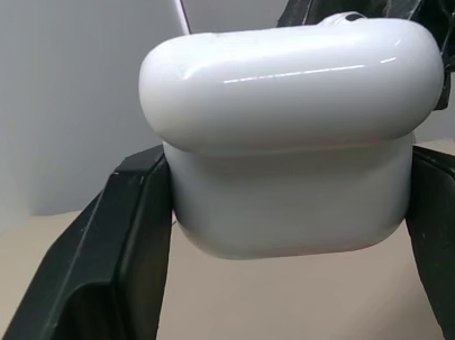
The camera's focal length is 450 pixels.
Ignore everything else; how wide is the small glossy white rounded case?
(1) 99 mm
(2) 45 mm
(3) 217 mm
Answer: (2) 45 mm
